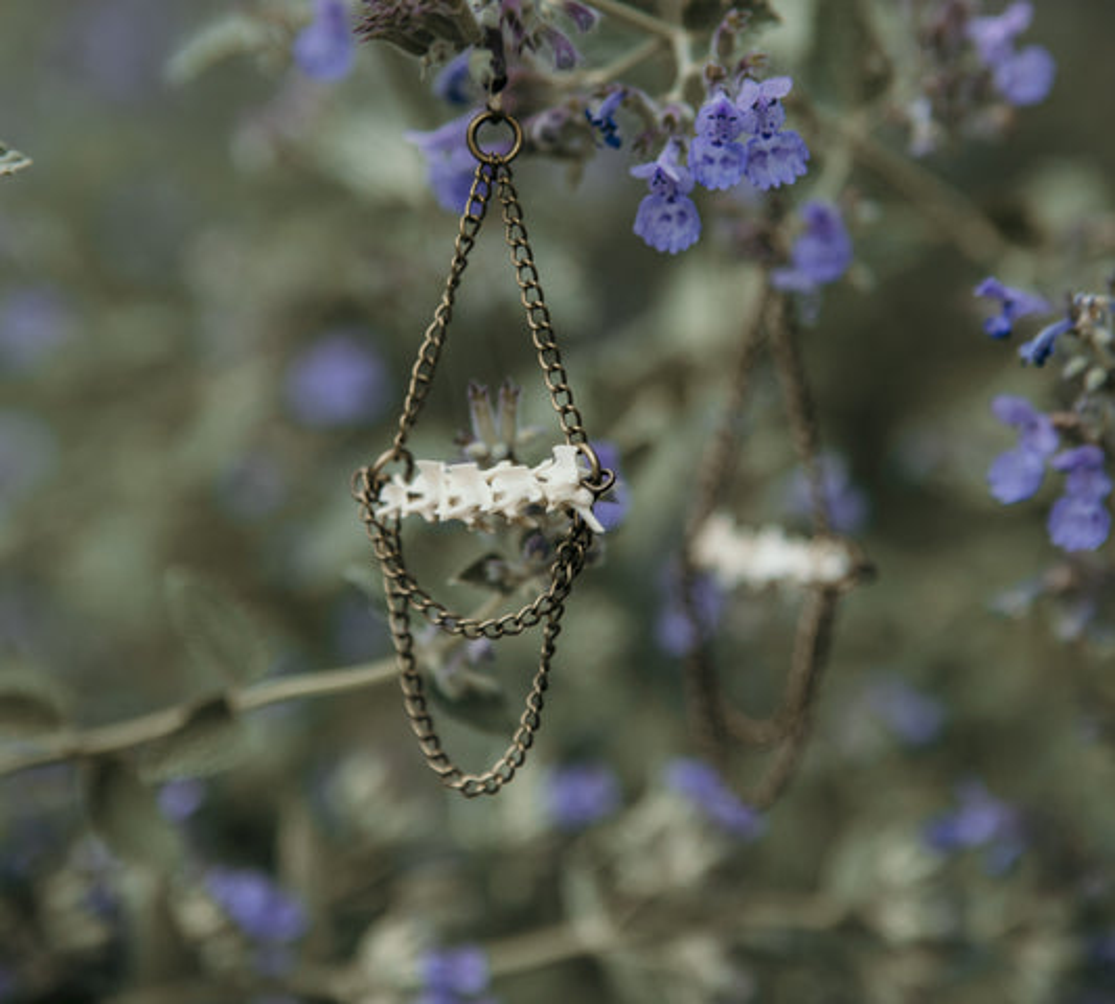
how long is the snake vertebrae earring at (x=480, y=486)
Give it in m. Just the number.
0.073
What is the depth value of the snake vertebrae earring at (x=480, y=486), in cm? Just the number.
18.1
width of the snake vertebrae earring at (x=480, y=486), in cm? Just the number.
2.7
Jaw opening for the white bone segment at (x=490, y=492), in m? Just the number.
0.006
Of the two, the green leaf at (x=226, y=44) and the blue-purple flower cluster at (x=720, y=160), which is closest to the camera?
blue-purple flower cluster
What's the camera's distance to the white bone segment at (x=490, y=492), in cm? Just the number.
18.1
